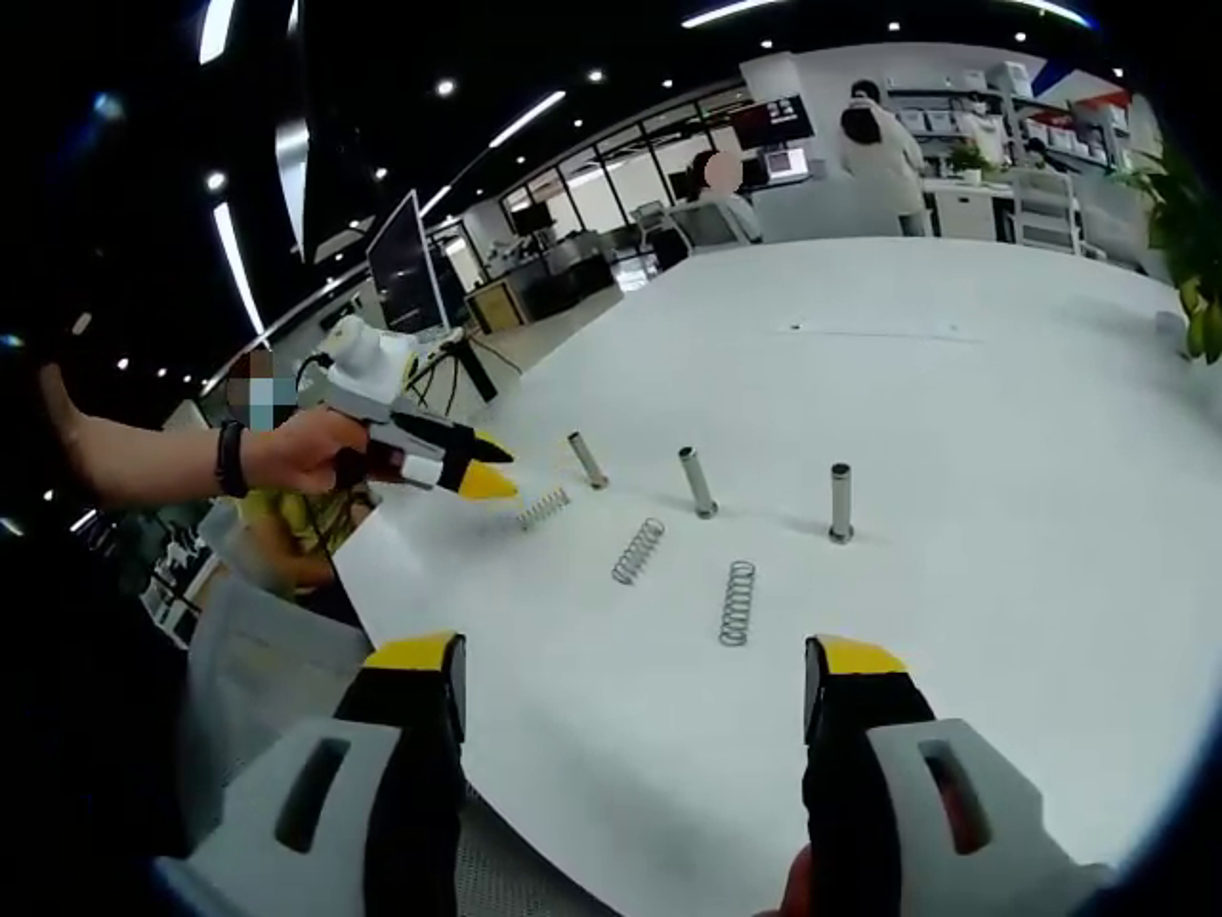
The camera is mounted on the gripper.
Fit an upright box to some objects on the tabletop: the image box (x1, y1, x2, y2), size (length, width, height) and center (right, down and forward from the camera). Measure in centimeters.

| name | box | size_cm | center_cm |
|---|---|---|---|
| metal cylindrical pin | [829, 462, 853, 544] | [1.3, 0.6, 5.8] | [13.7, 3.0, 21.2] |

